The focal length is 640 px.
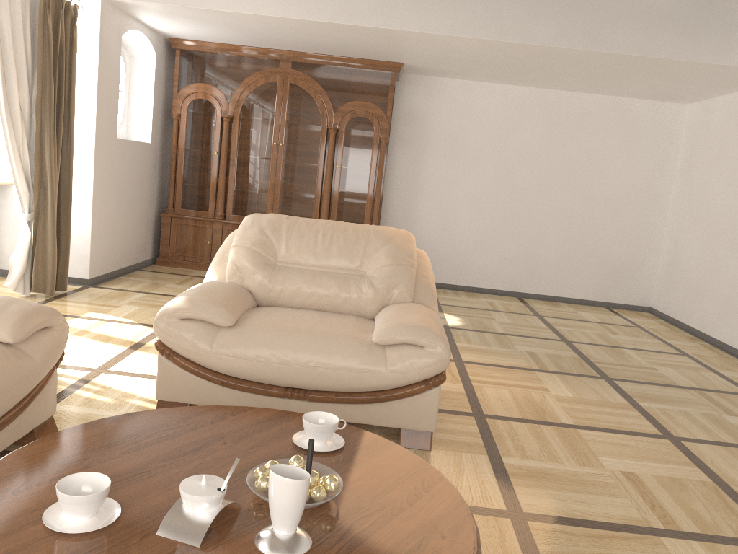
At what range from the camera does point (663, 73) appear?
17.9 ft

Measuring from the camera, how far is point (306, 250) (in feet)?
10.9

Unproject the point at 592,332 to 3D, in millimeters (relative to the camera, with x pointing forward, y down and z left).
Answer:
(5777, 498, -2023)

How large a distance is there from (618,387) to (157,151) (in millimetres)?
4916

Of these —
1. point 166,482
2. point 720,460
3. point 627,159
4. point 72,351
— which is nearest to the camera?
point 166,482

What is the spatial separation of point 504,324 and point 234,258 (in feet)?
10.2

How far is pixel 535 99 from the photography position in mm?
6927

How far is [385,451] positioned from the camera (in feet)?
5.97

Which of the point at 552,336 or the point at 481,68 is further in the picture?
the point at 481,68

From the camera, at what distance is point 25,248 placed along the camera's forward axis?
182 inches

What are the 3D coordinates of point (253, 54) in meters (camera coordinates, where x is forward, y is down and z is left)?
(6.38, -2.22, 1.15)

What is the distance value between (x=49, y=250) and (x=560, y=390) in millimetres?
3728

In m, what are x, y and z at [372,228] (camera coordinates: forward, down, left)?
(3.44, -0.26, -0.02)

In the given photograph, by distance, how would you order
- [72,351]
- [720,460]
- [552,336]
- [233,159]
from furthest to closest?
[233,159]
[552,336]
[72,351]
[720,460]

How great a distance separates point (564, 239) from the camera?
715 cm

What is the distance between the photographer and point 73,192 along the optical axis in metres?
5.23

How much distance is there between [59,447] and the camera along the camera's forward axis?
1623mm

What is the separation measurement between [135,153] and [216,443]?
4.87 m

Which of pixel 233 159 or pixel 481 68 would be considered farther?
pixel 233 159

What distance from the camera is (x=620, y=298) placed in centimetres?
722

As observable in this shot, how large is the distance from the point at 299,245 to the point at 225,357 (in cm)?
81

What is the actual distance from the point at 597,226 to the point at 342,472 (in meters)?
6.14

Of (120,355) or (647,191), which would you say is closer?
(120,355)
